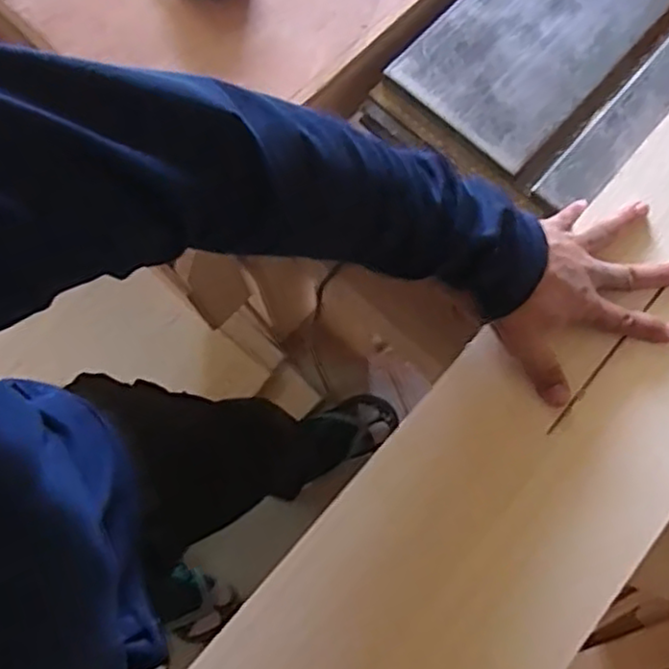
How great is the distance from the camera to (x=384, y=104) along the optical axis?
64.2 centimetres

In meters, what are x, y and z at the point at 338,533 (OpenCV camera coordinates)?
(0.004, 0.139, 0.524)

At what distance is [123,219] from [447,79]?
41.9cm

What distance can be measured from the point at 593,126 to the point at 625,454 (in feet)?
0.949

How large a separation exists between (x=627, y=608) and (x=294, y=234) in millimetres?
1159

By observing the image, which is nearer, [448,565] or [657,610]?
[448,565]

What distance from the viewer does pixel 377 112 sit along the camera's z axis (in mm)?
645

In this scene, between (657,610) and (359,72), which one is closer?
(359,72)

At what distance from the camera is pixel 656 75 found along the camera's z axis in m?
0.624

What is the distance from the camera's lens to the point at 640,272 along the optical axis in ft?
1.787

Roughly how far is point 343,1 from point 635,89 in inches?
11.15

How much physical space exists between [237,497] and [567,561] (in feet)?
2.177

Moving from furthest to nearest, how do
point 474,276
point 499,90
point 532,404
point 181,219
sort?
point 499,90 > point 532,404 > point 474,276 > point 181,219

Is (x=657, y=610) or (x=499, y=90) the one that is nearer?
(x=499, y=90)

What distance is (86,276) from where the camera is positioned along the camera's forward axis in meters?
0.326

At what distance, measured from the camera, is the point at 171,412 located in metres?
1.119

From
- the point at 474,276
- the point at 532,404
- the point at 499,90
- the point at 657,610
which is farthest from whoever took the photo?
the point at 657,610

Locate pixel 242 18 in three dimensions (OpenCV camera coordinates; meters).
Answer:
(-0.085, -0.296, 0.630)

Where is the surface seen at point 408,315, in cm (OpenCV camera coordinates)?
(9.5, -2.8, 90.4)

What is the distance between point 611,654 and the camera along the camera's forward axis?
1275 millimetres

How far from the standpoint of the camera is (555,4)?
63.6cm

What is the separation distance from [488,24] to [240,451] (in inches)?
28.79

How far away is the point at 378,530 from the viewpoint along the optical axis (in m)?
0.526
